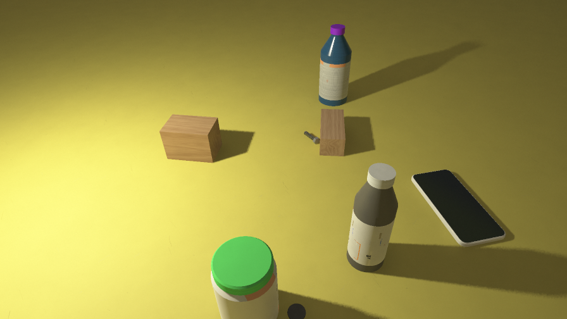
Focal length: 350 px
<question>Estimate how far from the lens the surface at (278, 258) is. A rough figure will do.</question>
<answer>0.49 metres</answer>
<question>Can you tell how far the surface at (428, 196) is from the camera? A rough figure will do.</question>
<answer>0.57 metres</answer>
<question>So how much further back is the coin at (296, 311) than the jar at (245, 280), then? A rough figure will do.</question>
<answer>0.08 metres</answer>
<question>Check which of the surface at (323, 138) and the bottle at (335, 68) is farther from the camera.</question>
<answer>the bottle at (335, 68)</answer>
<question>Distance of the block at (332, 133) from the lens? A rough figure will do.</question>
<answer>0.66 metres</answer>
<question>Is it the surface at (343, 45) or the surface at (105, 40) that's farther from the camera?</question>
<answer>the surface at (105, 40)</answer>
